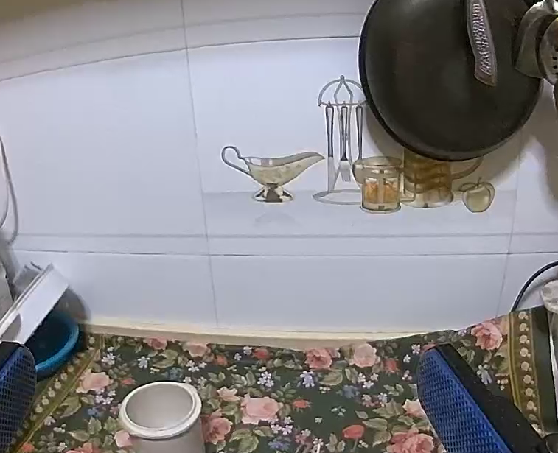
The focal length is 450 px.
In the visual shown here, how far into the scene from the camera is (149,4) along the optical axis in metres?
0.537

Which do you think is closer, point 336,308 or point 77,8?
point 77,8

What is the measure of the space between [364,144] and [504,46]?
224mm

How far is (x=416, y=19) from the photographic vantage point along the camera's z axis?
438 mm

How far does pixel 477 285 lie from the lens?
635mm

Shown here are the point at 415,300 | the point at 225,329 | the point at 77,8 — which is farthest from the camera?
the point at 225,329

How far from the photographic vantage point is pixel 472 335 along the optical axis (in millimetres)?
589

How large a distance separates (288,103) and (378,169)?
14.6cm

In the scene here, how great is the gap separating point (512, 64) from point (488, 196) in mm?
195

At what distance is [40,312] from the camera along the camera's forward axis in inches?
22.39

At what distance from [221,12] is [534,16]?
1.260 feet

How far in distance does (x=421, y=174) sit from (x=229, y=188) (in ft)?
0.859

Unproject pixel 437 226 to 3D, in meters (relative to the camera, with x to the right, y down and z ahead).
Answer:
(0.222, 0.000, 0.609)

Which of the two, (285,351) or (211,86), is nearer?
(211,86)

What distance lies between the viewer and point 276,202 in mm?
624

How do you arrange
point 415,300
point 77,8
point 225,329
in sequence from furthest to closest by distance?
point 225,329
point 415,300
point 77,8

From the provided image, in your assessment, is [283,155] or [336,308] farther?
[336,308]

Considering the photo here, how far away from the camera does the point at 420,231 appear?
0.615 metres

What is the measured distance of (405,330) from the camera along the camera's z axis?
67.4 cm

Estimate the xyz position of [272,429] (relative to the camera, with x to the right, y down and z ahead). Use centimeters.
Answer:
(-0.3, 26.5, 55.7)

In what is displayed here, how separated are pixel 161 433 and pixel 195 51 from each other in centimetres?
46.5

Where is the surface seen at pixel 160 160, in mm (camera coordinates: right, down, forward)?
(-166, -93, 620)

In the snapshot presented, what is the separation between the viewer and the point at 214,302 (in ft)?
2.278
